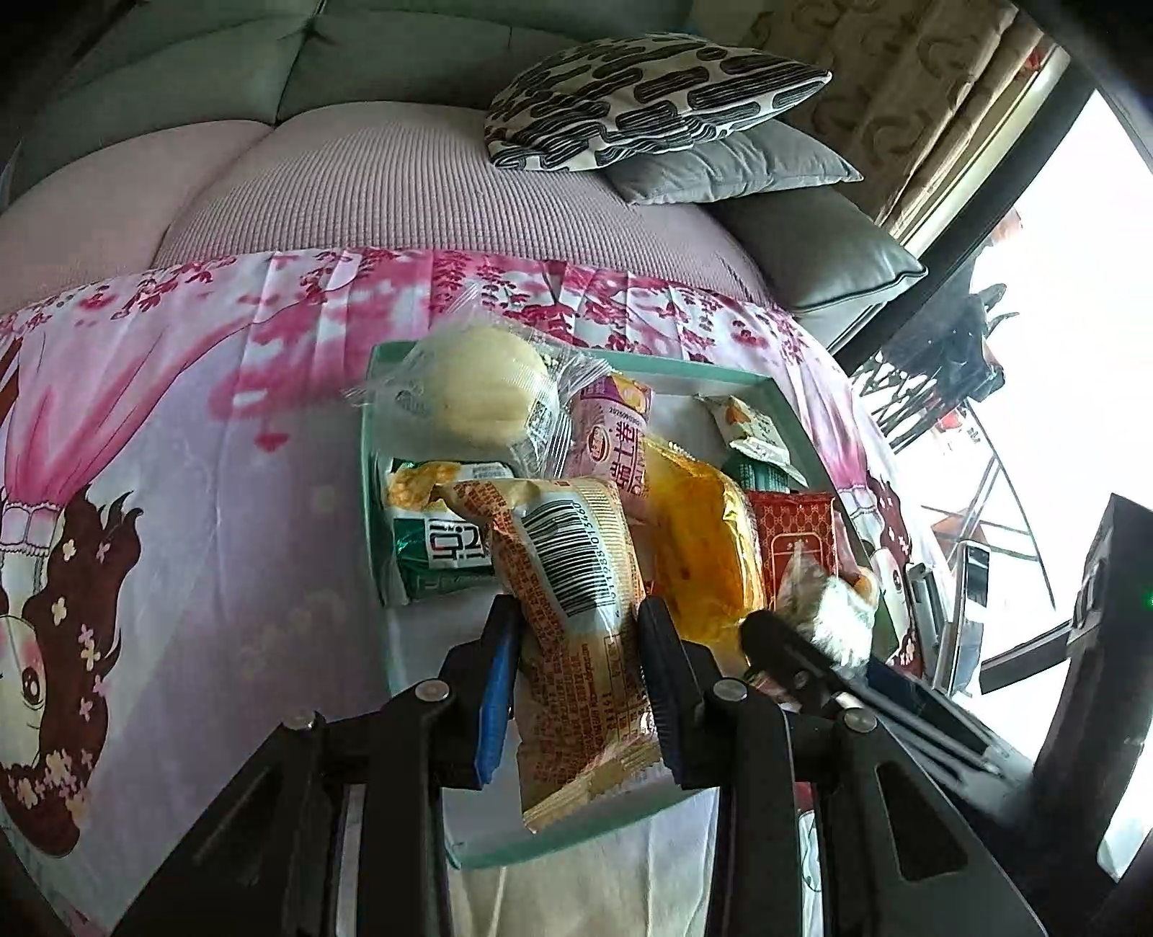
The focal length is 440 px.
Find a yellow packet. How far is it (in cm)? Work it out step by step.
Pixel: (706, 551)
Edge pixels: (653, 559), (758, 544)
Span in the image = √((758 − 653)² + (559 − 544)²) = 106 px
Real span ≈ 5.0 cm
Distance from the camera = focal length × real span / span in the image = 440 × 5.0 / 106 = 20.8 cm
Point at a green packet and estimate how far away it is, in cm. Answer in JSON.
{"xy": [442, 554], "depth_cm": 15.5}
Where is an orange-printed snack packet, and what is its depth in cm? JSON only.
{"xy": [558, 538], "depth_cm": 11.1}
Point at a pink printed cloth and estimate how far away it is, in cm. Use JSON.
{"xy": [225, 532], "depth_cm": 14.9}
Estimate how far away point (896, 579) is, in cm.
30.5
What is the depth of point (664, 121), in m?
0.35
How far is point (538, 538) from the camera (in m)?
0.11
